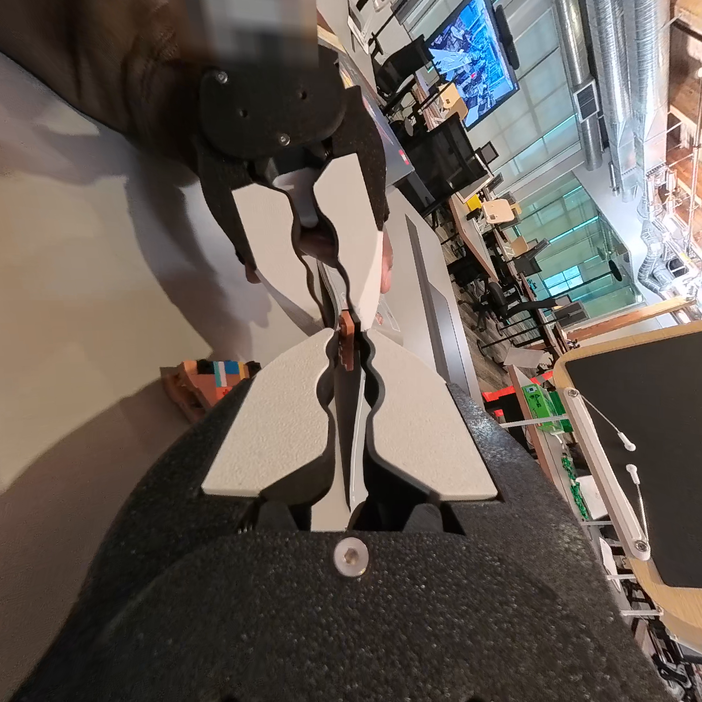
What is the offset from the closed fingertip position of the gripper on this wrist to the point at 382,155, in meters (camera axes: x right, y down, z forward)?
(0.016, -0.090, 0.004)

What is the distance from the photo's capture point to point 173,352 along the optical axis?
19.4 centimetres

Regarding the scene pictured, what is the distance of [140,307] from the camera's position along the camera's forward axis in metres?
0.190

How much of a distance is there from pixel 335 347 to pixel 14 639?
6.48 inches

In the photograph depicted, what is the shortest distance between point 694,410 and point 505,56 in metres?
6.762

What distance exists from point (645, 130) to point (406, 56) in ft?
12.835

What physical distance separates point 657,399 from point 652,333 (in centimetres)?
10.3

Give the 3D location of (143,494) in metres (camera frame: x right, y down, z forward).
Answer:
(-0.044, 0.030, 0.062)

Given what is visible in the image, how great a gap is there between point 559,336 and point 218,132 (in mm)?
5734

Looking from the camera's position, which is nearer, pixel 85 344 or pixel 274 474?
pixel 274 474

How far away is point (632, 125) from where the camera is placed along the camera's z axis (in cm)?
481.8

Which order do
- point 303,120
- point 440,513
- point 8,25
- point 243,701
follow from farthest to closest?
1. point 8,25
2. point 303,120
3. point 440,513
4. point 243,701

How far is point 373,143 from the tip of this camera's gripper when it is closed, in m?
0.097

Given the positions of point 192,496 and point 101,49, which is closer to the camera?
point 192,496

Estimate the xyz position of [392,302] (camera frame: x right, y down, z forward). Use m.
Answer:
(0.066, -0.077, 0.470)

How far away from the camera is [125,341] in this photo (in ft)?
0.576

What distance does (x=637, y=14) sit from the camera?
3.332 metres

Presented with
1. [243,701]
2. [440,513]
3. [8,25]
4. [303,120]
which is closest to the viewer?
[243,701]

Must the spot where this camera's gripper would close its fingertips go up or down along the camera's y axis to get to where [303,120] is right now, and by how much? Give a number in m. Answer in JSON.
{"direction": "up", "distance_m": 0.104}

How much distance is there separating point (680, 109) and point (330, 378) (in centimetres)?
694.3

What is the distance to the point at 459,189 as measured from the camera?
2126 millimetres

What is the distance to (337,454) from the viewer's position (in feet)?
0.871

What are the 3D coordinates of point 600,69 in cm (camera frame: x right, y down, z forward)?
(379.2, -428.7, 448.2)

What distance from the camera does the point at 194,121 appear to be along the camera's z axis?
0.201m

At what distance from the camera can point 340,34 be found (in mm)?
1364

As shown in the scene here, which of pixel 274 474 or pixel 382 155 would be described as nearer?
pixel 274 474

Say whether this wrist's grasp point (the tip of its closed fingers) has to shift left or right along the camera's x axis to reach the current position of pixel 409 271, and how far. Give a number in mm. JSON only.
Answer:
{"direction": "right", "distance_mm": 116}
